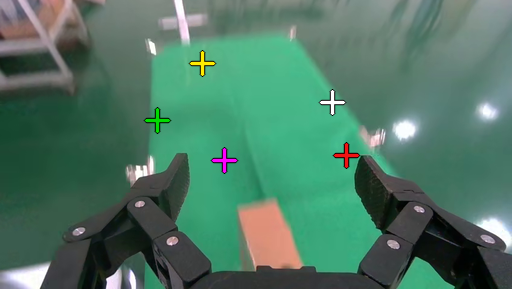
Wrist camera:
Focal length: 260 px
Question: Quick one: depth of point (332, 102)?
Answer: 853 millimeters

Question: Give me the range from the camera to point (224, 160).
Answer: 711 millimeters

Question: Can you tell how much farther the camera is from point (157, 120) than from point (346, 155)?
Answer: 121 millimeters

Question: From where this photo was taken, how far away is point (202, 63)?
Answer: 1045 millimeters

